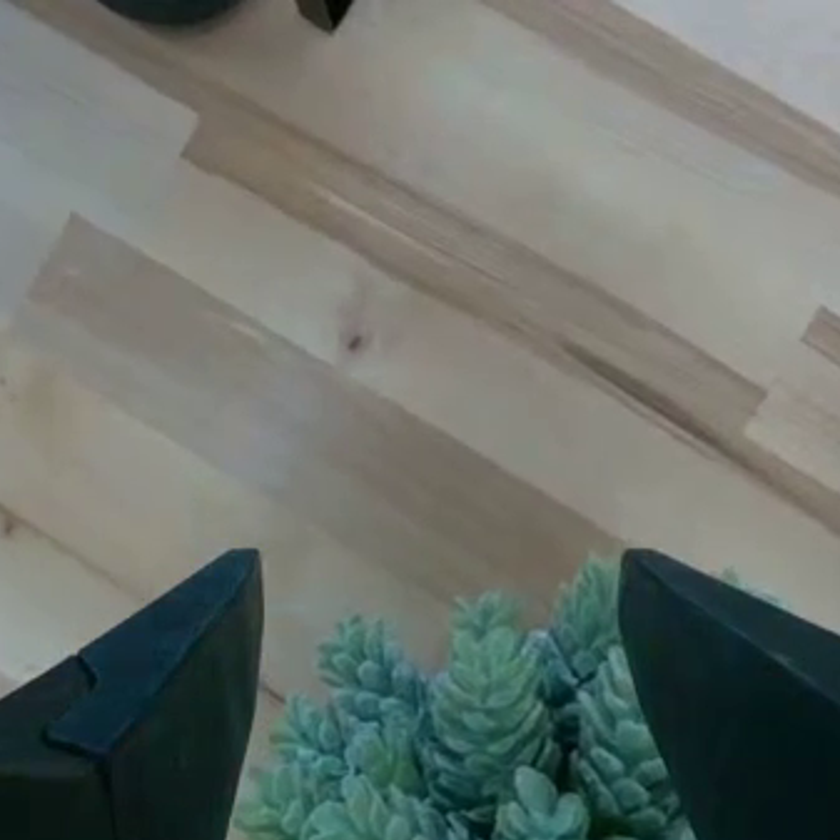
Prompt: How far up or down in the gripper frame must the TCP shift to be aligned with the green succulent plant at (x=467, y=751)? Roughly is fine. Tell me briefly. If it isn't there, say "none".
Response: I'd say 4 cm down.

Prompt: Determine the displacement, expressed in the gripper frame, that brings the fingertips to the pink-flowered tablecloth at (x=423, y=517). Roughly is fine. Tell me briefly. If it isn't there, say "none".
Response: none

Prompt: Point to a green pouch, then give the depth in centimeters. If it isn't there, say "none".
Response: none

